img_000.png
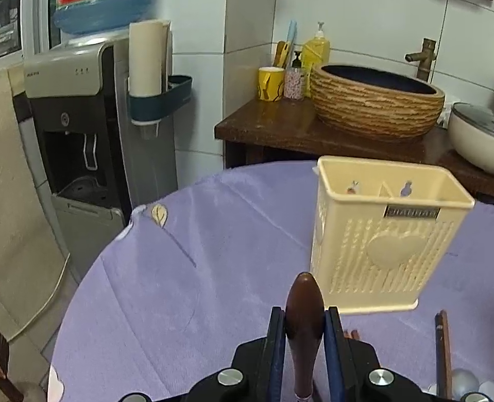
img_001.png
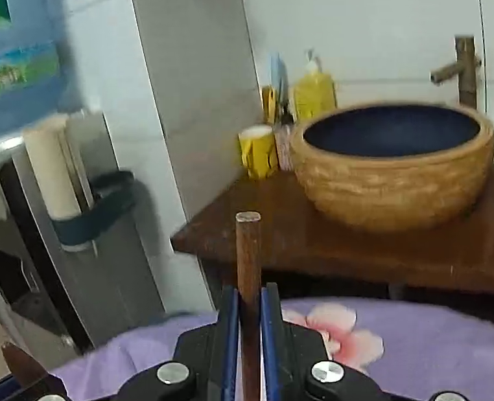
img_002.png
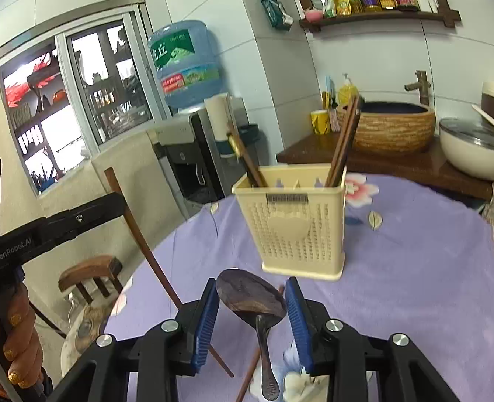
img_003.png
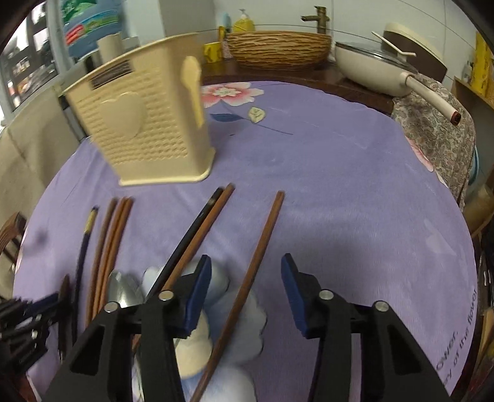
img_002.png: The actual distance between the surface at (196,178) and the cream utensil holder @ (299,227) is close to 0.855 meters.
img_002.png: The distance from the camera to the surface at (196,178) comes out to 1.064 meters.
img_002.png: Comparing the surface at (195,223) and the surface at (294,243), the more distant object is the surface at (195,223).
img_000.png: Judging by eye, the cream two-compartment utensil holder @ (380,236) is 0.255 meters from the camera.
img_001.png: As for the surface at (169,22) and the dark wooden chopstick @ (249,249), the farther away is the surface at (169,22).
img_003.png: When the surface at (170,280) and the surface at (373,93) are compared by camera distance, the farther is the surface at (373,93).
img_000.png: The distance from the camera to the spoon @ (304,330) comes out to 0.109 meters.
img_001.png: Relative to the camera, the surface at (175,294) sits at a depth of 0.979 meters.
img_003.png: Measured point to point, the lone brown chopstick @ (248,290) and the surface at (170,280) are 0.062 meters apart.
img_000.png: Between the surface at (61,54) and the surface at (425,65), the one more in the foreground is the surface at (61,54).
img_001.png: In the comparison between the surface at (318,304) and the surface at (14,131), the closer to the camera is the surface at (318,304).
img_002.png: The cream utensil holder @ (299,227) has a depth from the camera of 0.280 meters.
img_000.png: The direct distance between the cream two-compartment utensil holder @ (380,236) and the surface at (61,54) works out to 0.750 meters.
